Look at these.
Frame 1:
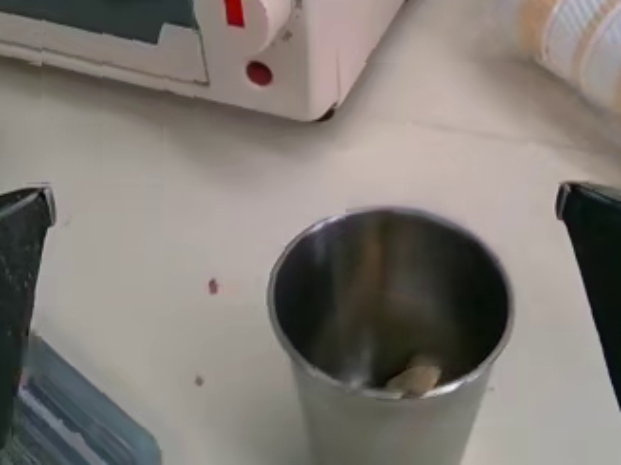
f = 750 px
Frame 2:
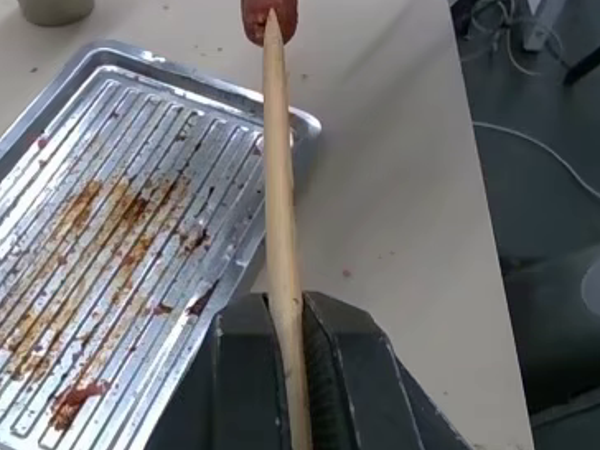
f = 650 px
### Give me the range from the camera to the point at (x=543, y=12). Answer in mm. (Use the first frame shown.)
347

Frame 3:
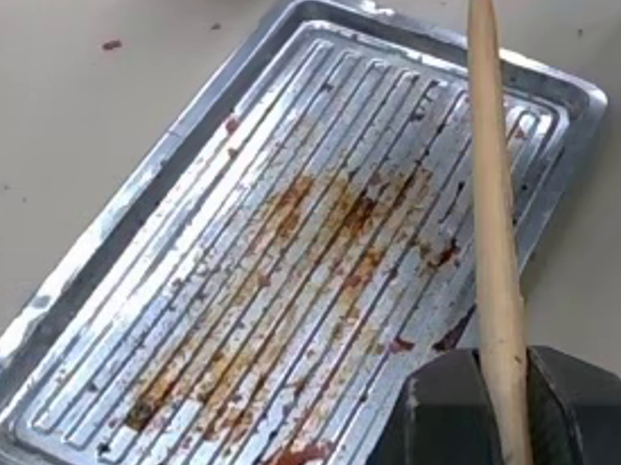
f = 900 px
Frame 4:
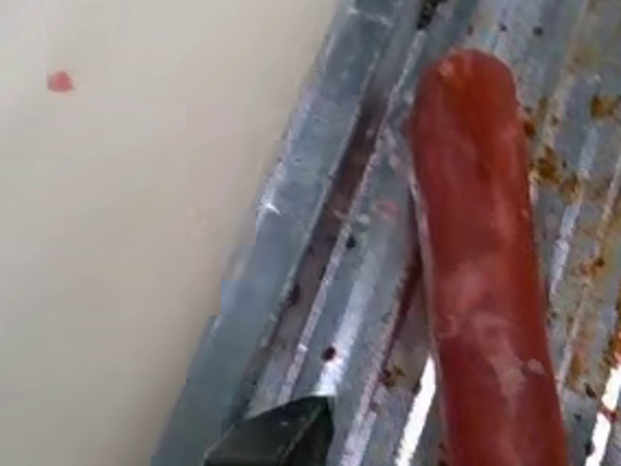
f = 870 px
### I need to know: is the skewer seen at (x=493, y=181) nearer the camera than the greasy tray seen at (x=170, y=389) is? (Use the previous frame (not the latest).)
yes

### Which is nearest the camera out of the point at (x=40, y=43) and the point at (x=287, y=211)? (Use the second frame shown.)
point at (x=287, y=211)

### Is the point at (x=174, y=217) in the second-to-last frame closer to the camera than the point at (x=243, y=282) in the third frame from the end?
no

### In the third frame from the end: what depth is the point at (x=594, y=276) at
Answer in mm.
427

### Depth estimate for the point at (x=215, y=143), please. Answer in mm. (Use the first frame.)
369

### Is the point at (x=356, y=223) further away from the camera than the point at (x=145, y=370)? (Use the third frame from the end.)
yes

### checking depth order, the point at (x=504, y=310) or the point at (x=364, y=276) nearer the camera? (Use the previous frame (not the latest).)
point at (x=504, y=310)

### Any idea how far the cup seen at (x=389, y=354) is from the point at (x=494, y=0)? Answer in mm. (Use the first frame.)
219

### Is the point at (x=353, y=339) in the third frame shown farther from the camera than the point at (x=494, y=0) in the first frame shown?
no

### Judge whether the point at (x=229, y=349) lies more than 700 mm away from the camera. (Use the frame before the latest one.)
no

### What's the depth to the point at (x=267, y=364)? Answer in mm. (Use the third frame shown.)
265

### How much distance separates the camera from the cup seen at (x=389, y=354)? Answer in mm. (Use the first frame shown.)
242

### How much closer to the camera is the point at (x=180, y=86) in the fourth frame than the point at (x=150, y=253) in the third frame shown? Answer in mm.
165

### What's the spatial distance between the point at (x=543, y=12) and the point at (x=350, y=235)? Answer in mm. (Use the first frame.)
189

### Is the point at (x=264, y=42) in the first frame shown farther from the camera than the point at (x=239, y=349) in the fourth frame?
yes

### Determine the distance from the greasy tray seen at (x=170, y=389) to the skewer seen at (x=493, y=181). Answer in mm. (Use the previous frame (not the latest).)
161

